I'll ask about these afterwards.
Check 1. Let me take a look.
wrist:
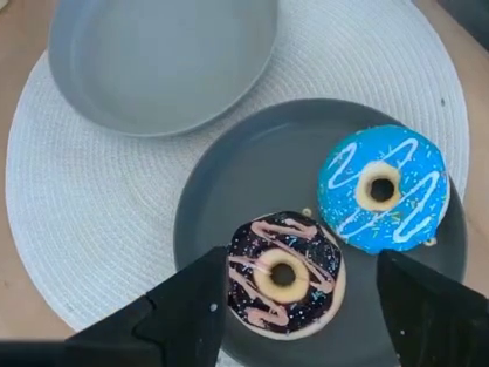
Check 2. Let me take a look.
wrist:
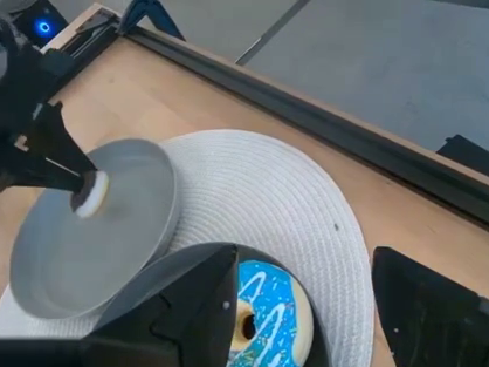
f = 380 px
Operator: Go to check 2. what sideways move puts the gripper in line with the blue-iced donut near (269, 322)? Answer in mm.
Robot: left: 9 mm
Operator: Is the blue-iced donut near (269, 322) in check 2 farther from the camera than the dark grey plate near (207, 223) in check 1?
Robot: no
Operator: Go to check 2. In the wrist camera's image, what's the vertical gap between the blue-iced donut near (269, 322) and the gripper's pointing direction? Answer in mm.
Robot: down: 81 mm
